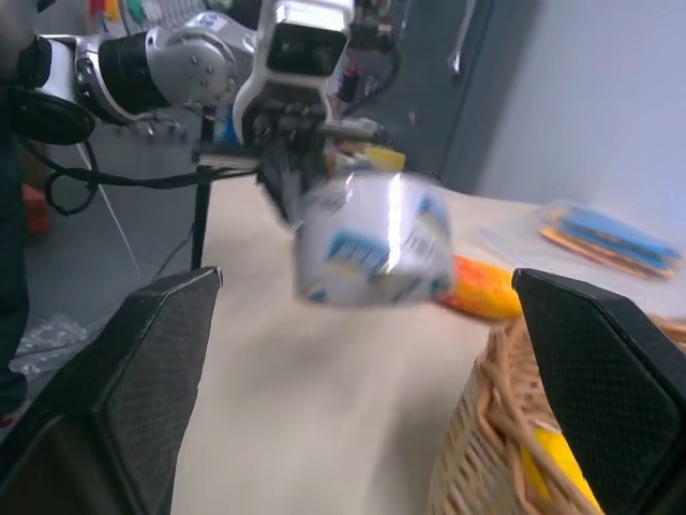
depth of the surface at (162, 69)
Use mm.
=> 302 millimetres
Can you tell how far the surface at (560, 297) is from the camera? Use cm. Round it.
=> 8 centimetres
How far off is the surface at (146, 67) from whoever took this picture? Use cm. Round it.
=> 30 centimetres
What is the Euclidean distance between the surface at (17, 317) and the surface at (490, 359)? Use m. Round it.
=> 1.00 metres
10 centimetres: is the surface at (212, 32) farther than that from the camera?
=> yes
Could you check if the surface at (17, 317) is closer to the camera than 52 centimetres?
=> no
